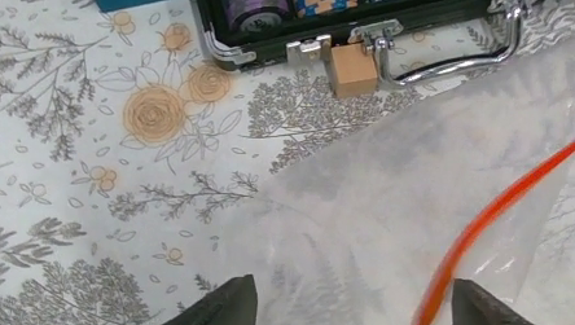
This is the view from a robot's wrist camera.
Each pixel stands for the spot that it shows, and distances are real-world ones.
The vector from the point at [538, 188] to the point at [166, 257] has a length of 0.246 m.
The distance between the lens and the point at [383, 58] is 0.359 m.
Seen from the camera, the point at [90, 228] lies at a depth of 0.360 m.
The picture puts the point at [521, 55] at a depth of 0.384 m.
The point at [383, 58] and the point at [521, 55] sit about 0.106 m from each other.
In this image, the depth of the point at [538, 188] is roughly 0.356 m.
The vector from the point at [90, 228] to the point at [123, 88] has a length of 0.093 m.
